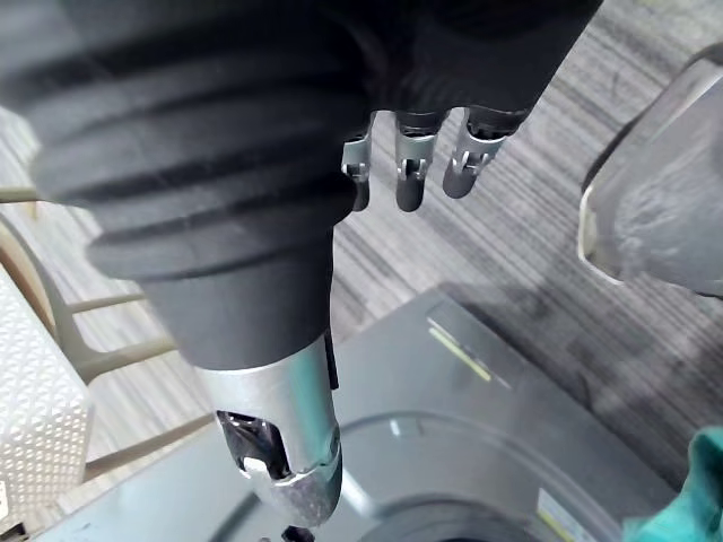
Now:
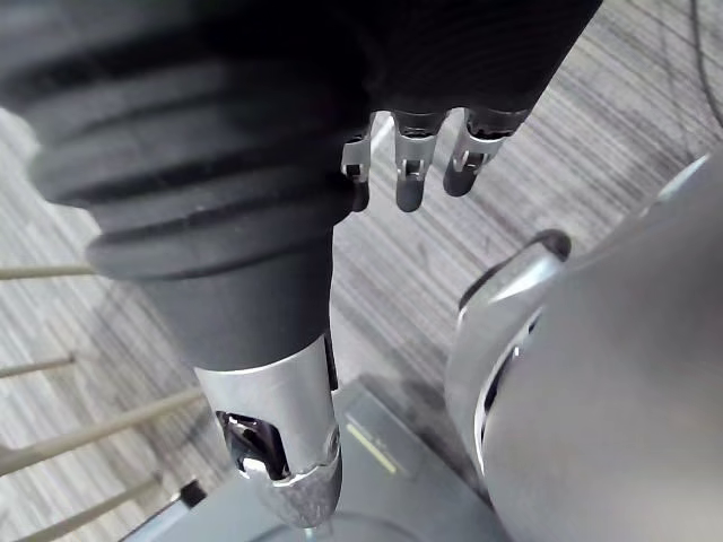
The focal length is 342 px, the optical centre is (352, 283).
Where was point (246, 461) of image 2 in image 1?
on the gripper
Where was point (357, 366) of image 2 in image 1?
[436, 274]
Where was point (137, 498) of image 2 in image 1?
hidden
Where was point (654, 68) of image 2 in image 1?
out of view
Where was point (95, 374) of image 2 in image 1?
hidden
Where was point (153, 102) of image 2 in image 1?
on the gripper
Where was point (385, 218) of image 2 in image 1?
hidden
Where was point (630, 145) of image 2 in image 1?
out of view
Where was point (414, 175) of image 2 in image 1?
on the gripper
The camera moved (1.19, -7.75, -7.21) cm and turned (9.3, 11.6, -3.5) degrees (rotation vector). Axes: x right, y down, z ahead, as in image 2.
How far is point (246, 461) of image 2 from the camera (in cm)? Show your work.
Match in image 1: it moves with the camera, so can't triangulate
Depth ≈ 6.9 cm
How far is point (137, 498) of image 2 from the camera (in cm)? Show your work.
Match in image 1: hidden, so can't triangulate
Depth ≈ 92.3 cm
